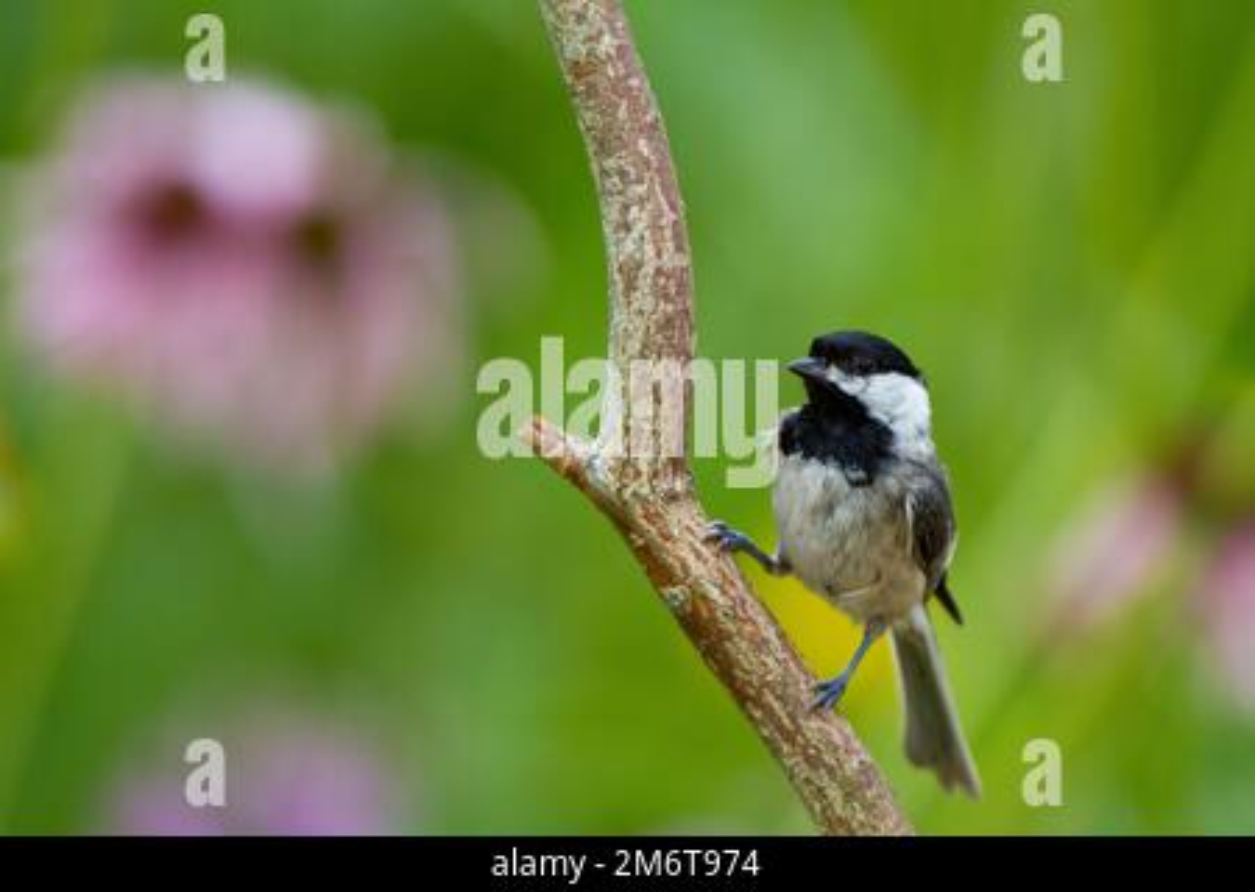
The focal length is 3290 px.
A grasp on the blurred pink flower seen at (238, 263) requires a jaw opening of about 0.084 m.
Measured across, the chickadee seen at (871, 528) comes to 0.051 m.
